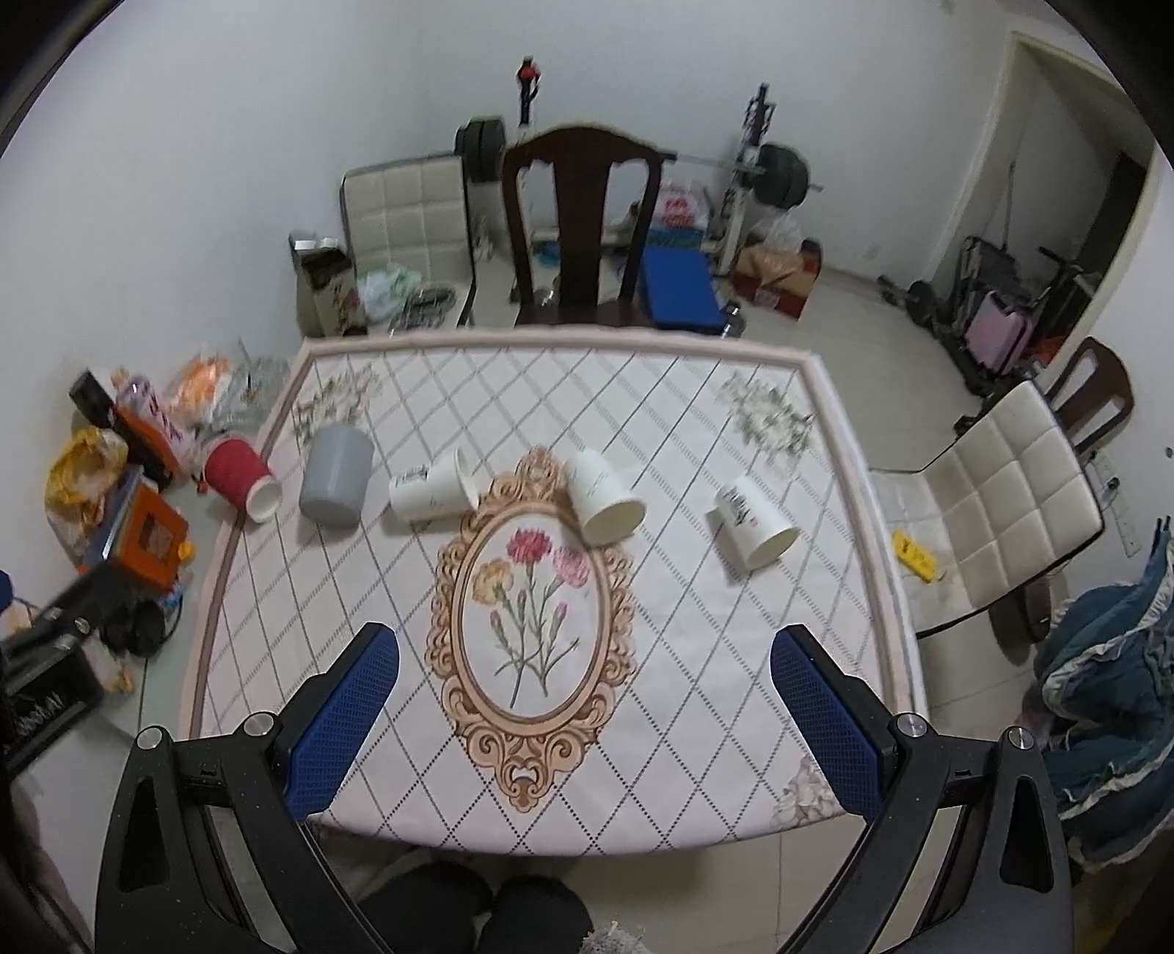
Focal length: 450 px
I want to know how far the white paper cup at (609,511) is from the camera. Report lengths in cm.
45.5 cm.
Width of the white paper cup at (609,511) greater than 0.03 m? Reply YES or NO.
YES.
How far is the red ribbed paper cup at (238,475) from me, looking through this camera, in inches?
17.8 in.
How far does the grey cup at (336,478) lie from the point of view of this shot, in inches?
17.8 in.
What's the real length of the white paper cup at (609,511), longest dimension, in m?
0.103 m.
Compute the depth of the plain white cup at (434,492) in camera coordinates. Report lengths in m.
0.464 m.
